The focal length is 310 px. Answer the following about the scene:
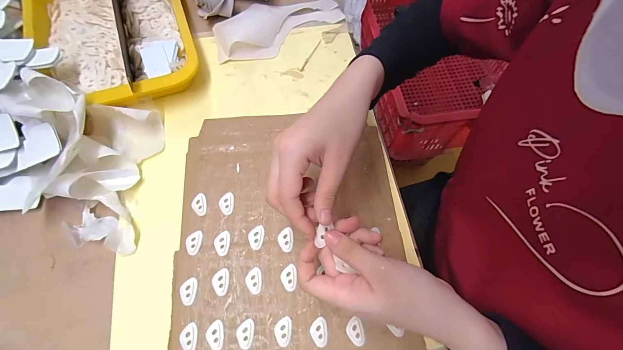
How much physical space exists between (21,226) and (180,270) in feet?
0.591

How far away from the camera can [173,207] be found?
13.61 inches

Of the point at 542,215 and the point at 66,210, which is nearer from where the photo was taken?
the point at 542,215

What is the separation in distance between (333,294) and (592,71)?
252 mm

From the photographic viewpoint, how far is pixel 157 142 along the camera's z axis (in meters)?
0.378

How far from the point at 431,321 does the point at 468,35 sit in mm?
285

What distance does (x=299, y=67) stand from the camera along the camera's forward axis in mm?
434

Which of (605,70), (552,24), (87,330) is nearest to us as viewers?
(605,70)

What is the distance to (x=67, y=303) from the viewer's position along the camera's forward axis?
0.997 feet

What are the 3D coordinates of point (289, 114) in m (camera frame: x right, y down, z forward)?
(-0.028, -0.079, 0.400)

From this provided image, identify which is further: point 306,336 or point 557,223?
point 306,336

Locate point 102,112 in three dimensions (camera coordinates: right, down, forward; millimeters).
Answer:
(-248, -75, 366)

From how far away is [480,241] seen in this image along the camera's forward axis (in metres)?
0.321

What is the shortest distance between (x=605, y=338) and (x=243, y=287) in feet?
0.937

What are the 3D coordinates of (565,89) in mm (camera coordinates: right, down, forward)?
(197, -66, 239)

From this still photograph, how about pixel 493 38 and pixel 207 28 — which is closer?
pixel 493 38

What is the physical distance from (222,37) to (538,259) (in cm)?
45.1

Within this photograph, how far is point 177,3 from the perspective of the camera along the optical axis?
0.425 m

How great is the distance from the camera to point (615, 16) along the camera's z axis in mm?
207

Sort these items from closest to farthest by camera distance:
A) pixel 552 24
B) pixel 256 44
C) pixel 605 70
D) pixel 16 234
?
pixel 605 70
pixel 552 24
pixel 16 234
pixel 256 44

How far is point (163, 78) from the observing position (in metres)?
0.369

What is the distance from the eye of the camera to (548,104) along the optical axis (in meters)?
0.255

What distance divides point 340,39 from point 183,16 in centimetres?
21.9
